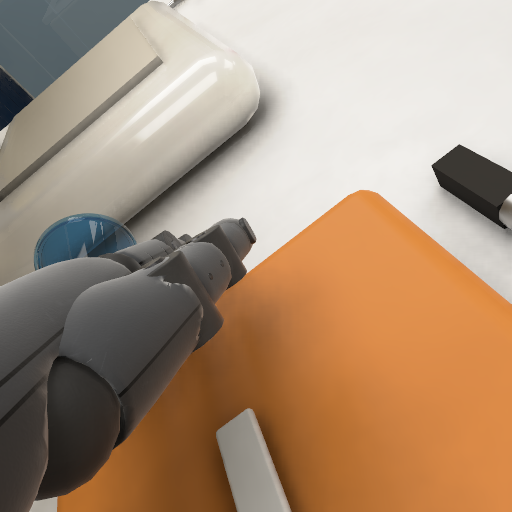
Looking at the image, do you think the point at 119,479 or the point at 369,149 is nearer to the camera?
the point at 119,479

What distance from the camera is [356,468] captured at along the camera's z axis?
0.496 feet

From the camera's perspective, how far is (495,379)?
0.473 ft

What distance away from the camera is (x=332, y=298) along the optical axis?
0.658ft

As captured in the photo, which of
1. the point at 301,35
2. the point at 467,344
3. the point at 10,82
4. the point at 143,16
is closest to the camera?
the point at 467,344

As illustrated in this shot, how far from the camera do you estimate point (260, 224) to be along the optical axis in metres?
0.405

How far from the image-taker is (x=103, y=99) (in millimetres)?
570

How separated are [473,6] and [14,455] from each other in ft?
1.647

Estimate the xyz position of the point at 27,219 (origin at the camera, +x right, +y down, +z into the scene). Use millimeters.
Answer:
(-249, -40, 507)

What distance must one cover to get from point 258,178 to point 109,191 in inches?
6.56

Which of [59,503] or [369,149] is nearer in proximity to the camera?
[59,503]

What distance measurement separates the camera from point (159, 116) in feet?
1.597

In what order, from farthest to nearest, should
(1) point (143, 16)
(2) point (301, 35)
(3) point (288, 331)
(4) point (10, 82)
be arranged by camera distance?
1. (4) point (10, 82)
2. (1) point (143, 16)
3. (2) point (301, 35)
4. (3) point (288, 331)

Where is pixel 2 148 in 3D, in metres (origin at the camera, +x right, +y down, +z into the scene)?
(-0.442, -0.187, 0.812)

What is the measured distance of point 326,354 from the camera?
0.185 metres

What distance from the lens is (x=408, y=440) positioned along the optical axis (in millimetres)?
147

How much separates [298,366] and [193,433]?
54mm

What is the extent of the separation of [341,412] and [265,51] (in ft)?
1.937

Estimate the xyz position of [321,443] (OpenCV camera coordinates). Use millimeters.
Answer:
(23, 66, 163)

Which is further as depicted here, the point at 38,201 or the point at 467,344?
the point at 38,201

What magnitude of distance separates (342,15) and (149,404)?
23.52 inches

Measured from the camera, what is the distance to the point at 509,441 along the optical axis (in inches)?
5.20

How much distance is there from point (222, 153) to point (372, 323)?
386mm
